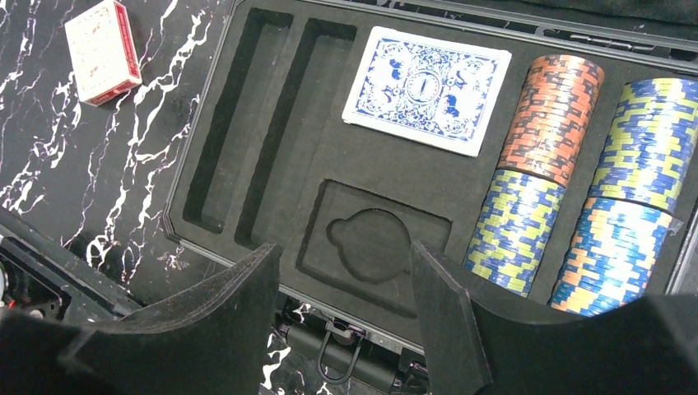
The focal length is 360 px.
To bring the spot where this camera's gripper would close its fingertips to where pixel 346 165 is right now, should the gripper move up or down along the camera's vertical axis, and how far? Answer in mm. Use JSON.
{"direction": "up", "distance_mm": 43}

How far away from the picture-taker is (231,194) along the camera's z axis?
0.955ft

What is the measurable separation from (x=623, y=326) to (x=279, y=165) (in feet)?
0.84

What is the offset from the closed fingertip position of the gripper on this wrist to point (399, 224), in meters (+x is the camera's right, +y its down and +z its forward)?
(0.036, -0.003, 0.097)

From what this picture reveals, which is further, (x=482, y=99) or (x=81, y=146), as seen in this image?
(x=81, y=146)

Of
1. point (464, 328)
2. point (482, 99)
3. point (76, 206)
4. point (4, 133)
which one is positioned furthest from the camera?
point (4, 133)

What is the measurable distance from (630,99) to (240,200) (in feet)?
0.82

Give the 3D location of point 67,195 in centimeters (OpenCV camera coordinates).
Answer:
(-30.7, -0.6, 38.4)

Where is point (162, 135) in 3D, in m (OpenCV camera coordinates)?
(-0.186, -0.065, 0.353)

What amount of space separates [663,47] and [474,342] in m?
0.22

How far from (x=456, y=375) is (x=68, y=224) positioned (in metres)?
0.44

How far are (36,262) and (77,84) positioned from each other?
0.20 m

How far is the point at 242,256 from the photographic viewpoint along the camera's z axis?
0.26 m

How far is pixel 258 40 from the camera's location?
0.951 ft

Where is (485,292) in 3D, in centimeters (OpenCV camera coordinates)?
(3.3, 2.2, 8.7)

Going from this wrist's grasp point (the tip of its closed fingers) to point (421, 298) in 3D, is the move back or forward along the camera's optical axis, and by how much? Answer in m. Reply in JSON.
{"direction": "back", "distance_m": 0.022}

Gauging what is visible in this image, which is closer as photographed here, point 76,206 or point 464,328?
point 464,328

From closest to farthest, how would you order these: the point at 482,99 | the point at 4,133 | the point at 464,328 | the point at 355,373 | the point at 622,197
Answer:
the point at 464,328
the point at 622,197
the point at 482,99
the point at 355,373
the point at 4,133

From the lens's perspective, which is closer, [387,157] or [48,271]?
[387,157]

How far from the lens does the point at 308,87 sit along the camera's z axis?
27.4 cm

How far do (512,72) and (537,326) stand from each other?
20.5cm

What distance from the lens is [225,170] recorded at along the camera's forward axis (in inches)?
11.54

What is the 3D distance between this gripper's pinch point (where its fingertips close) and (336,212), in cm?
10.5

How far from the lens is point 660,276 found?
0.19 m

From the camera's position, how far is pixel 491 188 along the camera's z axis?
210mm

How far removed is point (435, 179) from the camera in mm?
224

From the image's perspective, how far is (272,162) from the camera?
279 millimetres
